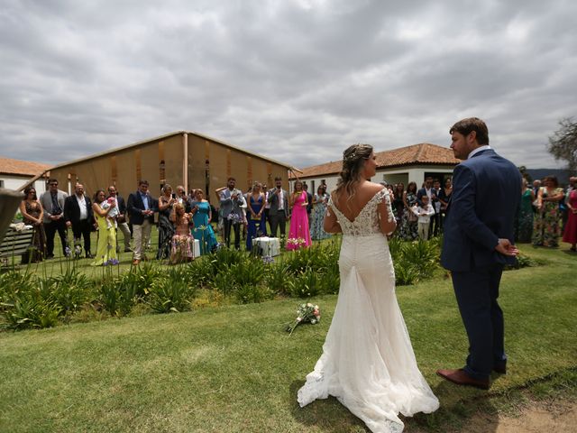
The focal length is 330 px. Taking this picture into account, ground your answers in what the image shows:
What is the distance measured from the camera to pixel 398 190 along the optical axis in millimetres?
11680

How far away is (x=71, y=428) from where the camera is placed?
250 centimetres

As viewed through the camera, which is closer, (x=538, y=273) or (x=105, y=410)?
(x=105, y=410)

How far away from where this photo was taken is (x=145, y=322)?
4.57 meters

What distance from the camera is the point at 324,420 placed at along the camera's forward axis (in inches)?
99.8

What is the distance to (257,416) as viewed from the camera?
8.57ft

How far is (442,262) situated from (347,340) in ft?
3.54

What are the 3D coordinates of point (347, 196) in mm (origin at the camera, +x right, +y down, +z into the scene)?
(505, -174, 2807)

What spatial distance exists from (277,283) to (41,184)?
4889cm

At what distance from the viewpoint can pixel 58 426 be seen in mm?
2521

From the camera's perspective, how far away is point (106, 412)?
8.76 ft

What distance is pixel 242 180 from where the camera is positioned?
15.6m

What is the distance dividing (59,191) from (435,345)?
10.5 metres

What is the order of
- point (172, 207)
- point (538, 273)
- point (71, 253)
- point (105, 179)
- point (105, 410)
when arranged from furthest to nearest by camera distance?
point (105, 179) > point (172, 207) > point (538, 273) > point (71, 253) > point (105, 410)

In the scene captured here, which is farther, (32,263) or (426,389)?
(32,263)

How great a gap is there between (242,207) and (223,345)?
6.41 metres

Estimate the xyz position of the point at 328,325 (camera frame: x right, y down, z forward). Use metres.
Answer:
(0.53, 1.44, 4.36)

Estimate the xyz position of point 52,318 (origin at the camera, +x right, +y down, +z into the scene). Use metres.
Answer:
(-3.28, 1.42, 4.57)

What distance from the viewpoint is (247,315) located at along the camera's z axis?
477 cm

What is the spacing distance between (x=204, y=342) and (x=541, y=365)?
361 cm

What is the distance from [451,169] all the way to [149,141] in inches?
1010

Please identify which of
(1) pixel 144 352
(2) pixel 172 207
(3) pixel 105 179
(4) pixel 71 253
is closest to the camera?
(1) pixel 144 352

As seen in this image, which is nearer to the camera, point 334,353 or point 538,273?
point 334,353
